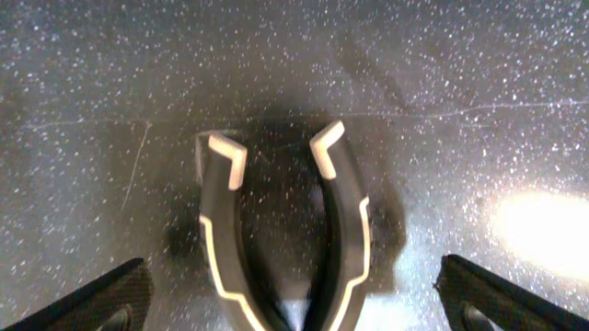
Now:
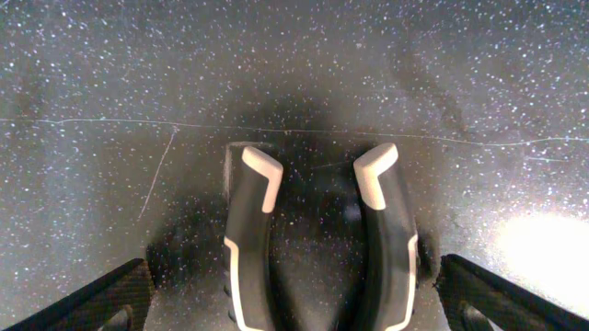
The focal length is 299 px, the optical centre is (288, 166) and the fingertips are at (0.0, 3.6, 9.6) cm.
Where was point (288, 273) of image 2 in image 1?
[261, 245]
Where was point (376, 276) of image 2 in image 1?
[337, 238]
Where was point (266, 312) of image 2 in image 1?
[242, 278]
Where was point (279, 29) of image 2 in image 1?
[233, 28]
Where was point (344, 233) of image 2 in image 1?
[308, 206]
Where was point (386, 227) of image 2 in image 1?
[338, 193]
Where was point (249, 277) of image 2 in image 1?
[224, 248]
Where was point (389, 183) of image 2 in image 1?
[338, 154]
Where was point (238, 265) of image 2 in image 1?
[213, 238]
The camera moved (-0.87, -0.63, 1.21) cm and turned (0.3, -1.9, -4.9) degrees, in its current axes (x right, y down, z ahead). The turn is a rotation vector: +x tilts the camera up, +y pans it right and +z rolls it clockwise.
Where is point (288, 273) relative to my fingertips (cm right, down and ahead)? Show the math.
Match in image 1: (261, 245)
Lens distortion: small
With the camera's turn undone = (261, 245) rotated by (-0.3, 1.9, 4.9) degrees = (264, 244)
Parallax in y = 244 − 273 = -29 px
Pixels from centre = 244 − 166 = 78 px
Depth = (focal length × move down − pixels from centre × move ahead) / parallax = (299 × (-0.63) − 78 × 1.21) / (-29) = (-188.37 − 94.38) / (-29) = -282.75 / (-29) = 9.8 cm
Right of the camera = (x − centre x) × depth / focal length = (288 − 288) × 9.8 / 299 = 0.0 cm
Down from the camera = (y − centre y) × depth / focal length = (273 − 166) × 9.8 / 299 = 3.5 cm
From the fingertips = (right, down, depth) − fingertips = (0.0, 3.5, 9.8) − (0.0, 3.6, 9.6) = (0.0, -0.1, 0.2) cm
Is that point where the fingertips would close? yes
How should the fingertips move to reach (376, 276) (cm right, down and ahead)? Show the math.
Match in image 1: (337, 238)
Lens distortion: small
With the camera's turn undone = (337, 238) rotated by (-0.3, 1.9, 4.9) degrees = (341, 244)
Parallax in x = 341 − 376 = -35 px
Pixels from centre = 341 − 288 = 53 px
Depth = (focal length × move right − pixels from centre × move ahead) / parallax = (299 × (-0.87) − 53 × 1.21) / (-35) = (-260.13 − 64.13) / (-35) = -324.26 / (-35) = 9.3 cm
Right of the camera = (x − centre x) × depth / focal length = (376 − 288) × 9.3 / 299 = 2.7 cm
Down from the camera = (y − centre y) × depth / focal length = (276 − 166) × 9.3 / 299 = 3.4 cm
From the fingertips = (right, down, depth) − fingertips = (2.7, 3.4, 9.3) − (0.0, 3.6, 9.6) = (2.7, -0.2, -0.3) cm
Is that point where the fingertips would close? maybe
